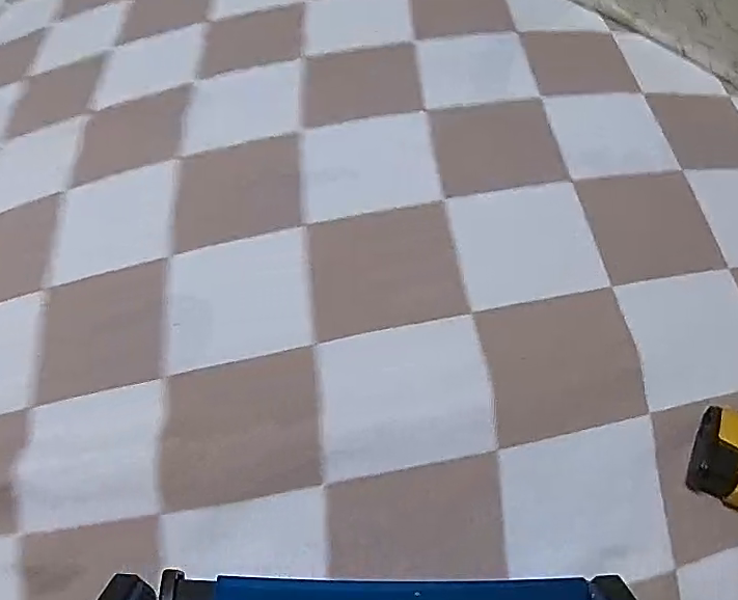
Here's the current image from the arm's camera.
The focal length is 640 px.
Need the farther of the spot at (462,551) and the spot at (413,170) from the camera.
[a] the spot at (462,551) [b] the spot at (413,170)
b

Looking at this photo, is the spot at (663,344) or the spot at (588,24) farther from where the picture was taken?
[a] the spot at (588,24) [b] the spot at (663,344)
a

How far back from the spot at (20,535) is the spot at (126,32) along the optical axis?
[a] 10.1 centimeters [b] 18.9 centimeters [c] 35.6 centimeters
a

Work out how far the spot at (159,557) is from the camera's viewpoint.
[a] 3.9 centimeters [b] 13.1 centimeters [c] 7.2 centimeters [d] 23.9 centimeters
b

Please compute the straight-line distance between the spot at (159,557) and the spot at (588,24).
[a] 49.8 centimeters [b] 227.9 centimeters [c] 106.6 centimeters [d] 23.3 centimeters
d

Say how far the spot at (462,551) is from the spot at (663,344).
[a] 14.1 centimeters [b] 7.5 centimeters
b

